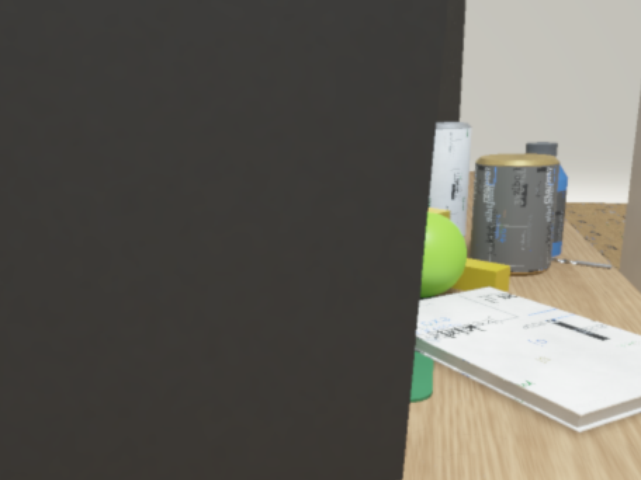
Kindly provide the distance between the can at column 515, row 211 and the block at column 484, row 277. 83 millimeters
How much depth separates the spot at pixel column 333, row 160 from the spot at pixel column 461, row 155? 535 millimeters
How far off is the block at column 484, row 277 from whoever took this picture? 604 millimeters
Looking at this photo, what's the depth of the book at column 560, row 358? 436 millimeters
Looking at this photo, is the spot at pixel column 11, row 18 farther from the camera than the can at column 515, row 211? no
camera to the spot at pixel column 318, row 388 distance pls 272 millimeters
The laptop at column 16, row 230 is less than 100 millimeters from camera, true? no
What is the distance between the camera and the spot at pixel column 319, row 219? 248 millimeters
